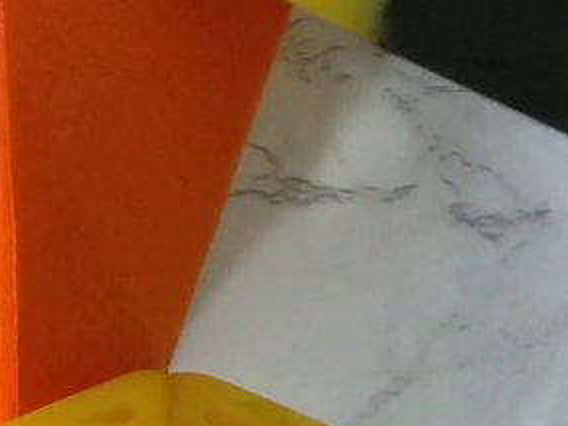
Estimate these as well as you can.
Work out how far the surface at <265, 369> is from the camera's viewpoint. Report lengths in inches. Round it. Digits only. 4
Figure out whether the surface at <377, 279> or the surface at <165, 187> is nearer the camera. surface at <165, 187>
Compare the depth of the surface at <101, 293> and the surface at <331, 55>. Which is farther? surface at <331, 55>
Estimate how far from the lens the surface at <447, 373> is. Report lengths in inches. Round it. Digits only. 6
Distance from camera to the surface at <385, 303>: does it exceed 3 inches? Yes.
